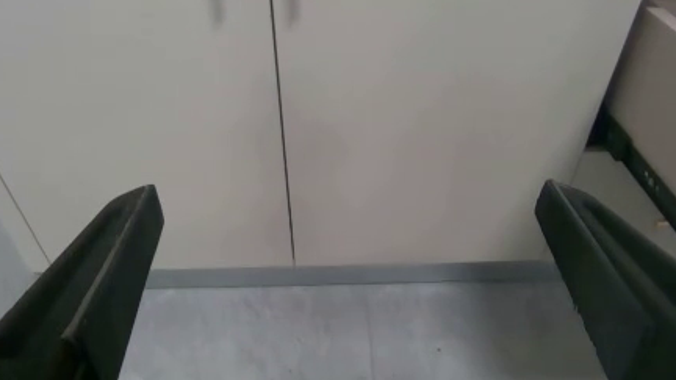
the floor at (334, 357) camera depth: 864 millimetres
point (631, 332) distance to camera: 88 millimetres
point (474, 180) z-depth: 762 millimetres
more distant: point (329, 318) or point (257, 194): Point (329, 318)
